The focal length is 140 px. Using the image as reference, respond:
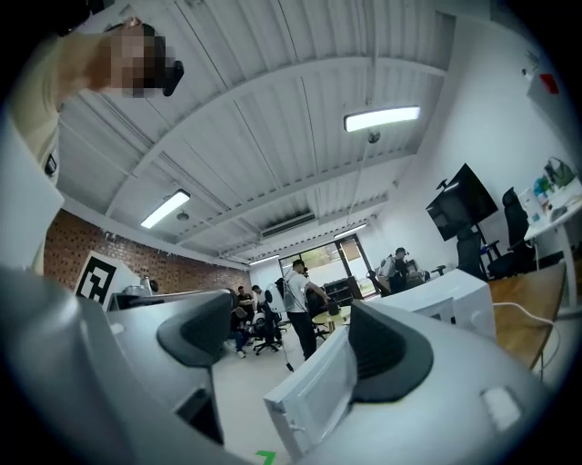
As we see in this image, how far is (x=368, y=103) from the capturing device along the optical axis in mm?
1546

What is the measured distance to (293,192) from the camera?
2696mm

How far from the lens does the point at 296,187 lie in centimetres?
270.7

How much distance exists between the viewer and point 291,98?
1.44 metres
